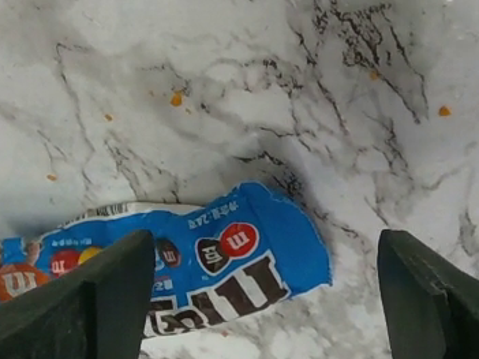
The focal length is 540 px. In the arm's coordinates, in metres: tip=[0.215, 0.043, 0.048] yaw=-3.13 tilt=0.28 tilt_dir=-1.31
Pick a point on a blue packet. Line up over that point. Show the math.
Blue packet: at (235, 257)
Going straight down, the gripper lands at: (275, 166)
Offset right in the image ~ -0.012 m
Offset up in the image ~ -0.023 m
Image right, in the arm's axes = (cos(yaw), sin(yaw)) = (cos(-3.13), sin(-3.13)) = (-1.000, -0.012)
Image up, in the arm's axes = (-sin(yaw), cos(yaw)) = (0.012, -1.000)
Move = offset right * image right + offset up * image up = -0.012 * (-1.000, -0.012) + (-0.023) * (0.012, -1.000) = (0.012, 0.023) m
New position = tip + move = (0.215, 0.043) + (0.012, 0.023) = (0.227, 0.066) m
Distance to move = sqrt(0.012**2 + 0.023**2) = 0.026 m
Lined up to begin with (within 0.02 m)? 0.026 >= 0.02, so no
